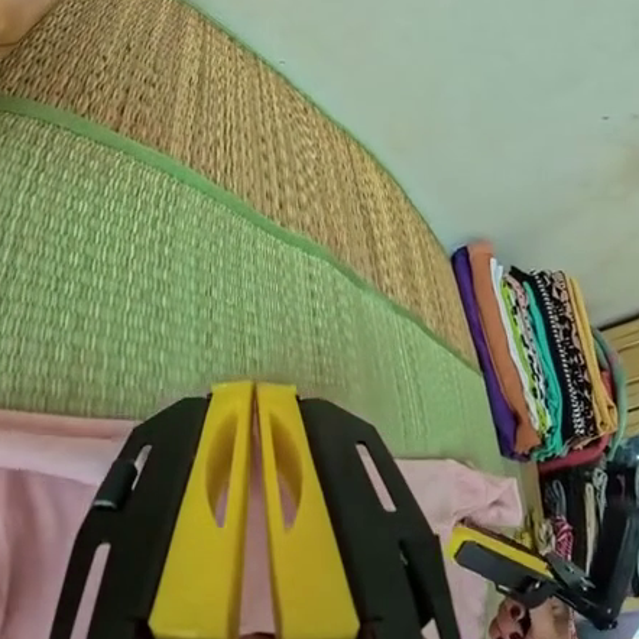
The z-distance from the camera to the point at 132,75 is 0.265 m.
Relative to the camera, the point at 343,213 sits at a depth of 0.490 m.
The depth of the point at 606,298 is 1.515 m.
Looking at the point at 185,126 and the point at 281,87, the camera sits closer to the point at 185,126.
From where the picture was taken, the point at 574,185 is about 0.843 m away.
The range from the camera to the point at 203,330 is 0.231 m.
